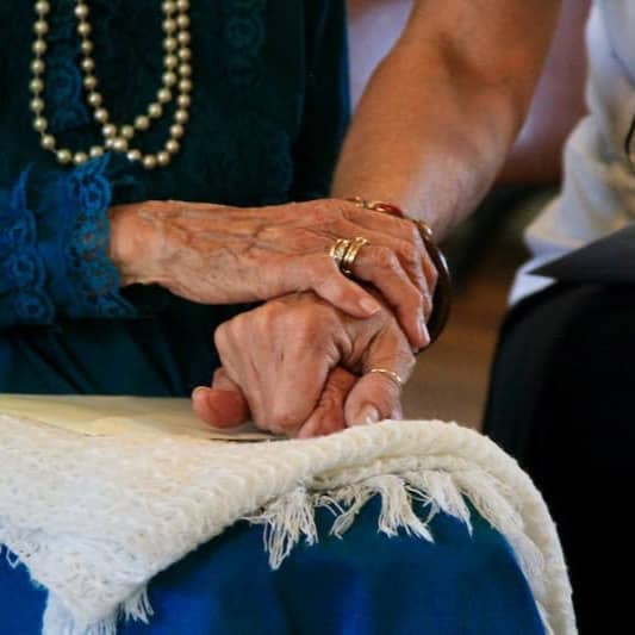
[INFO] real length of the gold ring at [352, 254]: 2 centimeters
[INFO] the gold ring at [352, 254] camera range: 89 centimeters
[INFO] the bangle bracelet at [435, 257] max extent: 7 centimeters
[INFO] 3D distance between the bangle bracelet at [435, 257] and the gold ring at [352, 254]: 6 centimeters
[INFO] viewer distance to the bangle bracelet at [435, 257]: 93 centimeters
